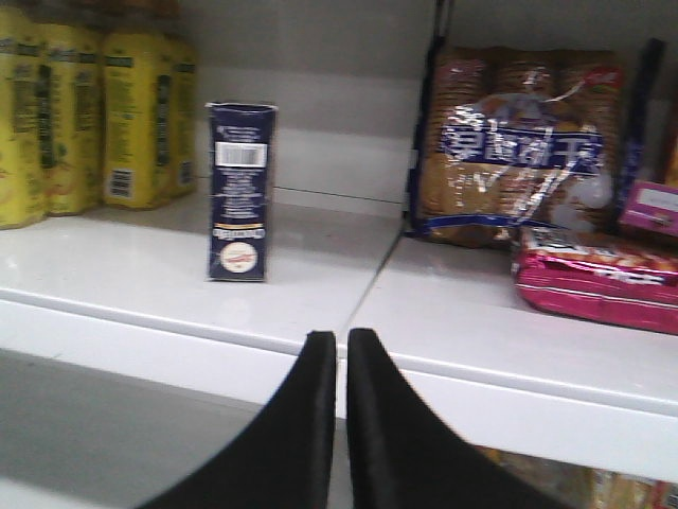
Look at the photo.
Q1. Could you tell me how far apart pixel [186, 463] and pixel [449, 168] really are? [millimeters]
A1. ~457 millimeters.

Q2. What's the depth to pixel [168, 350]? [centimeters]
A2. ~29.6 centimeters.

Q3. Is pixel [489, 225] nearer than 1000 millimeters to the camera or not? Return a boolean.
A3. True

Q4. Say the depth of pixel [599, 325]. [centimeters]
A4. ~32.9 centimeters.

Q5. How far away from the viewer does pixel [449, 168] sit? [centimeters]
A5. ~48.4 centimeters.

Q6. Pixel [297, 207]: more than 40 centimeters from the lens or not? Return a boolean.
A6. True

